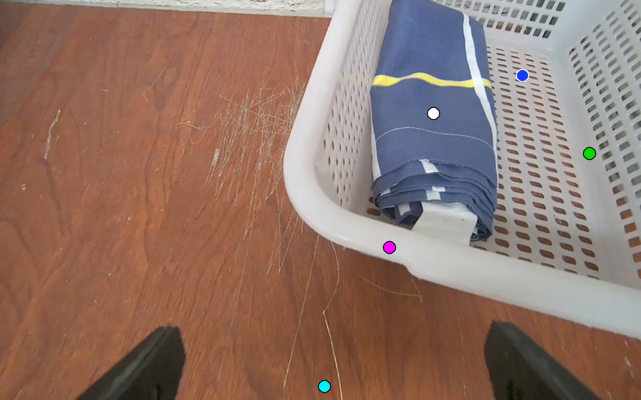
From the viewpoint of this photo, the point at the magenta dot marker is 12.8 centimetres away.
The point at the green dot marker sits 27.4 centimetres from the camera.
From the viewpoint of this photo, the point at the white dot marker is 22.4 centimetres away.
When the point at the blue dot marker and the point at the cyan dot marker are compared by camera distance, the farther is the point at the blue dot marker.
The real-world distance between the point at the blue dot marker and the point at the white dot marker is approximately 18.5 centimetres.
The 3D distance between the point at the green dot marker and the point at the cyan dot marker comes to 28.8 centimetres.
